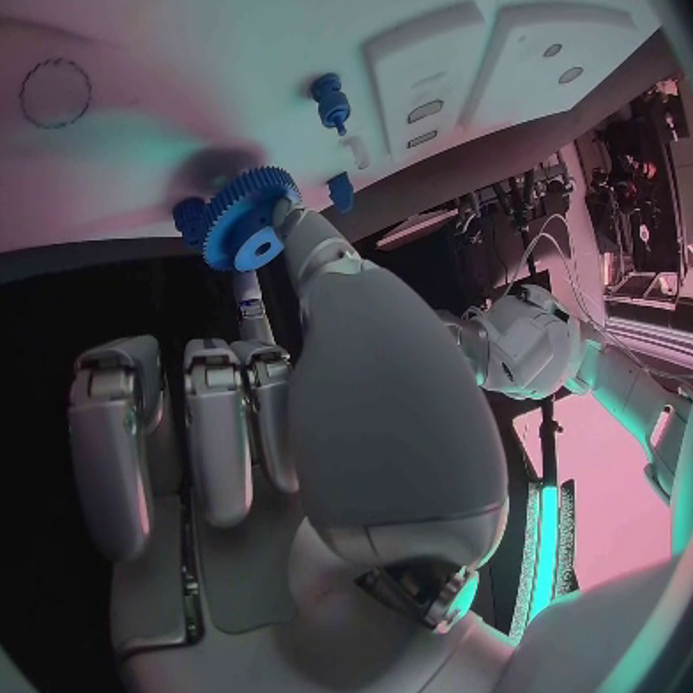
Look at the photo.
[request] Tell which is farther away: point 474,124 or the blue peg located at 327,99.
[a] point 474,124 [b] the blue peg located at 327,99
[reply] a
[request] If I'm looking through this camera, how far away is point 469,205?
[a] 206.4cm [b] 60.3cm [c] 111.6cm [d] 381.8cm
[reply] c
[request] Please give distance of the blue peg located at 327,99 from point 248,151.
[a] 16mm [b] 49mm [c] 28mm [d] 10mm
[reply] b
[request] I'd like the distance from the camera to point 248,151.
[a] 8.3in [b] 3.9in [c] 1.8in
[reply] b
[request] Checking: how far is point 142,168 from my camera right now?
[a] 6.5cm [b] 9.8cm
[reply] a
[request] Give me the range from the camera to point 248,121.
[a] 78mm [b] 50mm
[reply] a
